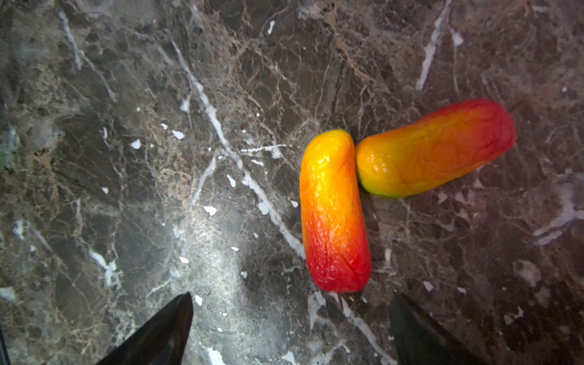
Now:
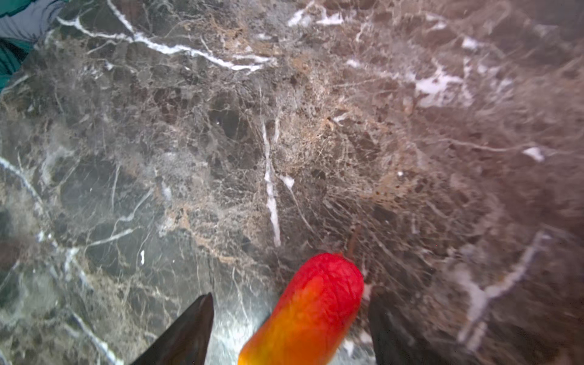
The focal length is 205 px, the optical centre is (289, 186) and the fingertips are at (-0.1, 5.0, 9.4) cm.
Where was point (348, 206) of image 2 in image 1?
[502, 91]
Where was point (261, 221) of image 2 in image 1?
[412, 59]
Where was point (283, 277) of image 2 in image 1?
[410, 118]
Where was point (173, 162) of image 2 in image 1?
out of view
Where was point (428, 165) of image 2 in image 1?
out of view
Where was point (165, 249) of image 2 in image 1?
[299, 32]
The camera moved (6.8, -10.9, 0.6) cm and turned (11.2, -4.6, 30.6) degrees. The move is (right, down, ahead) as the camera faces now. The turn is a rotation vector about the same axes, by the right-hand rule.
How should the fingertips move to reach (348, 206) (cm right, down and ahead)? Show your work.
Same point in image 1: (502, 91)
Lens distortion: small
Corrected for the turn = (502, 91) rotated by (-11.2, 4.6, -30.6) degrees = (443, 37)
Disparity in y = 37 − 206 = -169 px
Pixels from centre = 37 − 186 = -149 px
Depth = (focal length × move down − pixels from centre × move ahead) ÷ disparity = (205 × (-10.9) − (-149) × 0.6) ÷ (-169) = (-2234.5 − (-89.4)) ÷ (-169) = -2145.1 ÷ (-169) = 12.7 cm
Right of the camera = (x − centre x) × depth ÷ focal length = (348 − 289) × 12.7 ÷ 205 = 3.7 cm
Down from the camera = (y − centre y) × depth ÷ focal length = (206 − 186) × 12.7 ÷ 205 = 1.2 cm
From the fingertips = (right, down, depth) − fingertips = (3.7, 1.2, 12.7) − (-0.1, 5.0, 9.4) = (3.8, -3.8, 3.3) cm
Would closing now pinch that exact spot? no
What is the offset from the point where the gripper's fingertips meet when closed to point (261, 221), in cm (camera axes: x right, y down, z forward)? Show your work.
Same point in image 1: (412, 59)
Lens distortion: small
Corrected for the turn = (412, 59) rotated by (-11.2, 4.6, -30.6) degrees = (352, 61)
Disparity in y = 61 − 221 = -160 px
Pixels from centre = 61 − 186 = -125 px
Depth = (focal length × move down − pixels from centre × move ahead) ÷ disparity = (205 × (-10.9) − (-125) × 0.6) ÷ (-160) = (-2234.5 − (-75)) ÷ (-160) = -2159.5 ÷ (-160) = 13.5 cm
Right of the camera ≈ -1.9 cm
Down from the camera ≈ 2.1 cm
From the fingertips = (right, down, depth) − fingertips = (-1.9, 2.1, 13.5) − (-0.1, 5.0, 9.4) = (-1.8, -2.9, 4.1) cm
Would closing now pinch that exact spot? no
